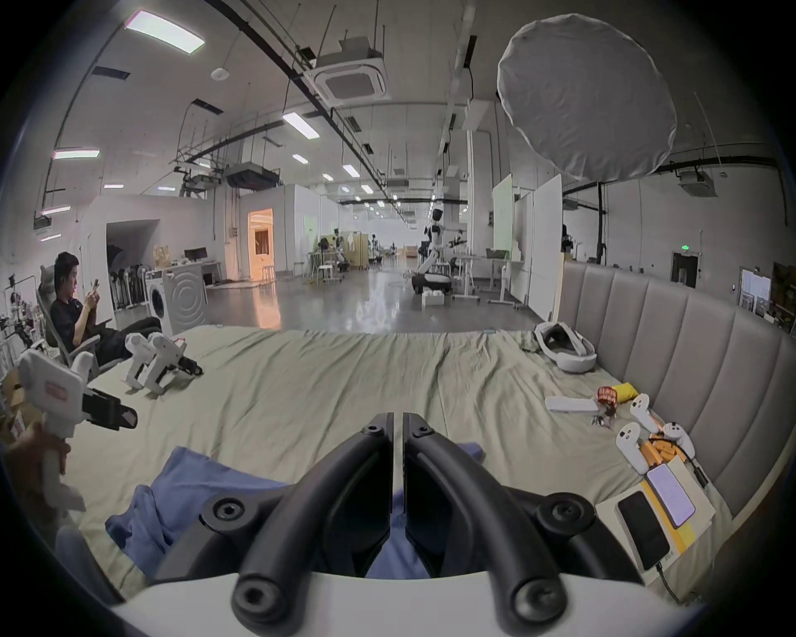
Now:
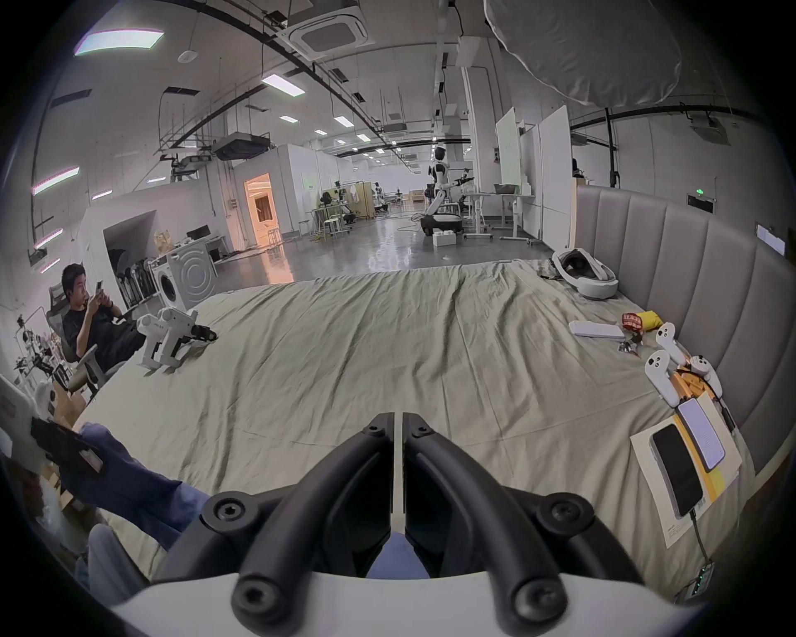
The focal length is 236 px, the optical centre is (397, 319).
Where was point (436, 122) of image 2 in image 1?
[437, 181]
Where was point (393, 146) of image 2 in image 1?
[394, 200]
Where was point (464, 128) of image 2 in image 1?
[462, 189]
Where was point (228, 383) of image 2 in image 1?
[212, 425]
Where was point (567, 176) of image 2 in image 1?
[556, 248]
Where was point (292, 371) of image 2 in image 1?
[276, 426]
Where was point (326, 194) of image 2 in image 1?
[324, 240]
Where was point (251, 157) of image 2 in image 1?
[258, 189]
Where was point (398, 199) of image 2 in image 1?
[392, 252]
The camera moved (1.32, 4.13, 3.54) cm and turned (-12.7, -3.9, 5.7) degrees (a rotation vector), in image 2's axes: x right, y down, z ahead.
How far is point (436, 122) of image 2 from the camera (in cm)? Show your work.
Same point in image 1: (437, 181)
Lens distortion: too large to triangulate
Depth ≈ 517.1 cm
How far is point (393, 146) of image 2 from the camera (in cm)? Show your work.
Same point in image 1: (394, 200)
Lens distortion: too large to triangulate
Depth ≈ 552.7 cm
